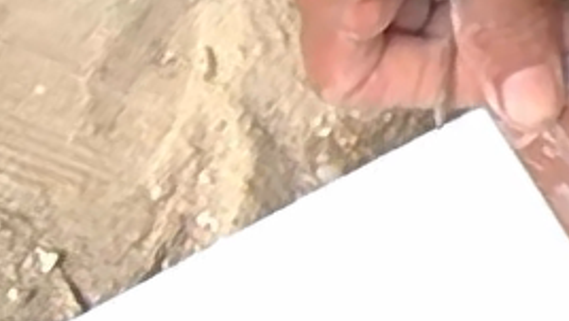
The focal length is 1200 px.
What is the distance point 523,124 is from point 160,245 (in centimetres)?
14.5

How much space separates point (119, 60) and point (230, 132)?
0.047 metres

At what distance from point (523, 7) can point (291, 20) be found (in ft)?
0.424

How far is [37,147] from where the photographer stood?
41.5 centimetres

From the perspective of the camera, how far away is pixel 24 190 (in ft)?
1.348

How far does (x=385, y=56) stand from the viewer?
12.97 inches

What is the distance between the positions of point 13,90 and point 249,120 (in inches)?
3.21

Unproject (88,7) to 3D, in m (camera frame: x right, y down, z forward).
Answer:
(-0.068, -0.053, 0.421)

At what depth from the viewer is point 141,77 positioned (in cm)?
42.4

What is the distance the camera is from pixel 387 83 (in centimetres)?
33.1

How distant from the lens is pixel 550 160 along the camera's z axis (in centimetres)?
32.2

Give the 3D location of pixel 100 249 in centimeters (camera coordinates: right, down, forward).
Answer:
(-6.2, 3.0, 41.2)

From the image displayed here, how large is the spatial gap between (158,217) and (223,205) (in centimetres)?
2.4

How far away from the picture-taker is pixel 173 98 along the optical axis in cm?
42.3

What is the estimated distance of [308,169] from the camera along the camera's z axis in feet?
1.362

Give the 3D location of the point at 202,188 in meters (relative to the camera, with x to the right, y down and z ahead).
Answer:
(-0.028, 0.009, 0.415)

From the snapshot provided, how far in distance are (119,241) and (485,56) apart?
0.155 m

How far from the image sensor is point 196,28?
1.403 ft
